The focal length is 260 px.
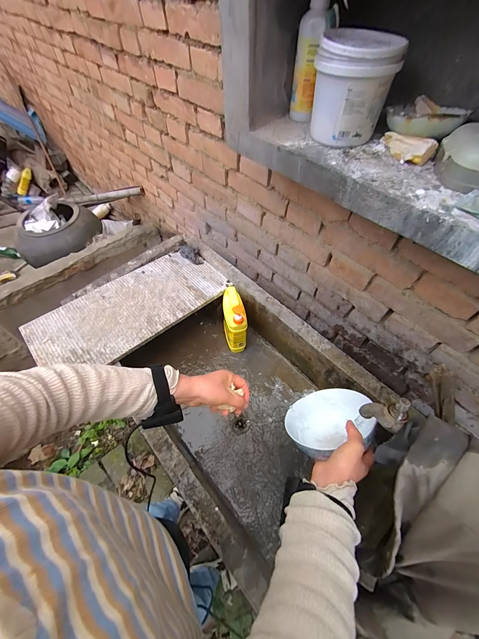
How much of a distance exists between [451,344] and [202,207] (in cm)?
89.0

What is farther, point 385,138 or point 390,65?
point 385,138

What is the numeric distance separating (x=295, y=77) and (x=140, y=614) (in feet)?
2.458

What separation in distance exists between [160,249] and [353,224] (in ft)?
2.203

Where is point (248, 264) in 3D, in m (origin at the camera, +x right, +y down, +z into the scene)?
(0.035, -0.209, 0.995)

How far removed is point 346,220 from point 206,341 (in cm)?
62.1

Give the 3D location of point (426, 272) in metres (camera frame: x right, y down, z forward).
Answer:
(0.380, -0.096, 0.532)

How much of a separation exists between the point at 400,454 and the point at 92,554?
0.371 m

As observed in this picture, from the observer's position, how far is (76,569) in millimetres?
202

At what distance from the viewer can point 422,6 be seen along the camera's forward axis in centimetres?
41.7

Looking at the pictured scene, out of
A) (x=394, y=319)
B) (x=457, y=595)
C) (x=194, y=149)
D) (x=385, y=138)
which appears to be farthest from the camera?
(x=194, y=149)

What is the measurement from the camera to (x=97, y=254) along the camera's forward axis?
1.250 metres

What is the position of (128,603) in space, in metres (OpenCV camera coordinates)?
(-0.089, 0.228, 0.210)

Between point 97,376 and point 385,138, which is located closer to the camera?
point 97,376

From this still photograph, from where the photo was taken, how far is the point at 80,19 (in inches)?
36.44

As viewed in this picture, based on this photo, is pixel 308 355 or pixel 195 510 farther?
pixel 308 355

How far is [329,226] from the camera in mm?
640

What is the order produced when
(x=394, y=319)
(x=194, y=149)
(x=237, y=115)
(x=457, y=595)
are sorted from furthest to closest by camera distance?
(x=194, y=149) → (x=394, y=319) → (x=237, y=115) → (x=457, y=595)

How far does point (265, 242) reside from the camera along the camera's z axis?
851 millimetres

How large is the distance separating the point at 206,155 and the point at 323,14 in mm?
482

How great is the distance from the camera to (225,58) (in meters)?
0.455

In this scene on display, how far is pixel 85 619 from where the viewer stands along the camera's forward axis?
0.183m

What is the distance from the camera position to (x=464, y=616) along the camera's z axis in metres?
0.356
